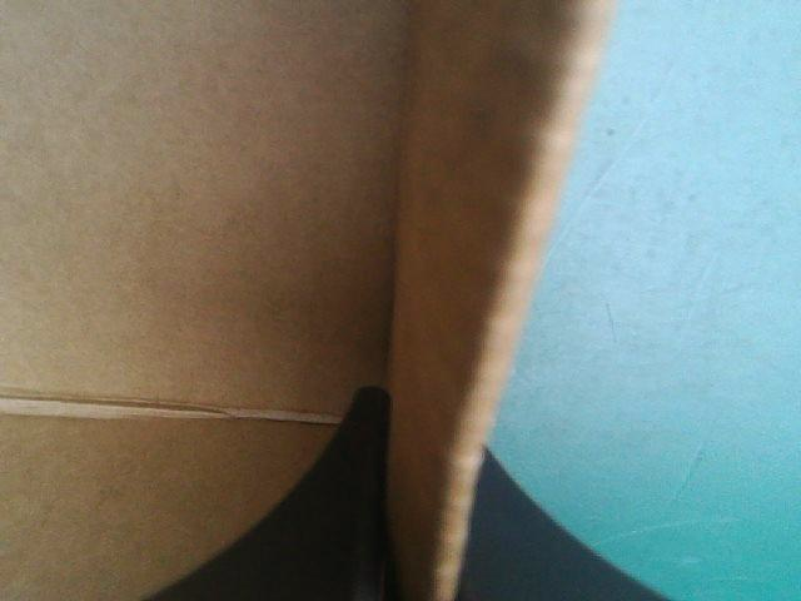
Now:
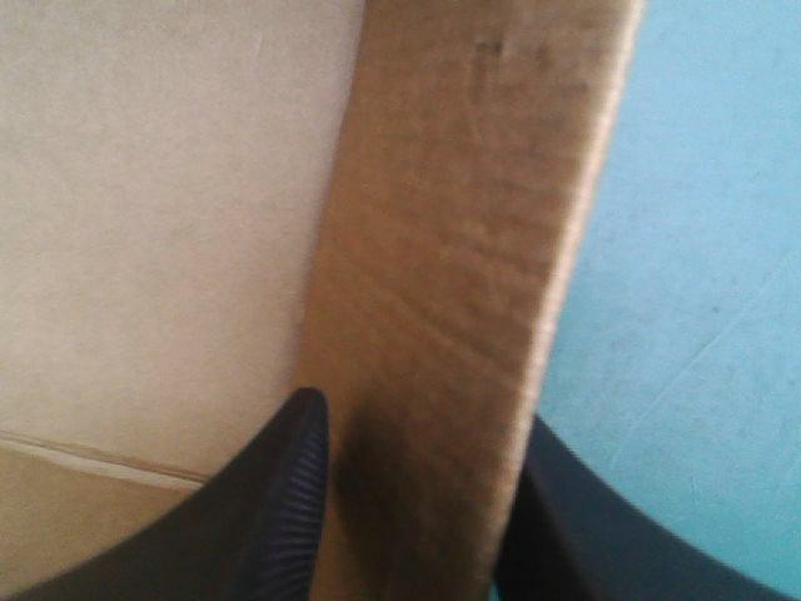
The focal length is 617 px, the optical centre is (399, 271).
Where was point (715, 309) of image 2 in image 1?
[609, 130]
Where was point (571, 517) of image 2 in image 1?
on the gripper
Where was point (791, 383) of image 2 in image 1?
[689, 197]
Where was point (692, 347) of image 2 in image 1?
[592, 172]
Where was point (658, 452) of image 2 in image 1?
[570, 283]
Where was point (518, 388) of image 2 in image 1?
moved
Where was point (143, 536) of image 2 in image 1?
on the gripper
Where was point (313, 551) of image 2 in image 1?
on the gripper
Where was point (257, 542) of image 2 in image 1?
on the gripper
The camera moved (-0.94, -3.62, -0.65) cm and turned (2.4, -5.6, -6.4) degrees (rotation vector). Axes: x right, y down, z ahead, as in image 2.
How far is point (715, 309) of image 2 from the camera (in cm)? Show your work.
Match in image 1: (609, 130)
Lens distortion: small
Corrected for the turn = (609, 130) rotated by (-2.4, 5.6, 6.4) degrees = (690, 180)
Shift in y = 180 - 309 = -129 px
Pixels from centre = 180 - 271 = -91 px
Depth = (focal length × move down - pixels from centre × move ahead) / shift = (617 × (-3.62) - (-91) × (-0.65)) / (-129) = (-2233.54 - 59.15) / (-129) = -2292.69 / (-129) = 17.8 cm
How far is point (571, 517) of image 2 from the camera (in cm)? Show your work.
Match in image 1: it moves with the camera, so can't triangulate
Depth ≈ 7.7 cm
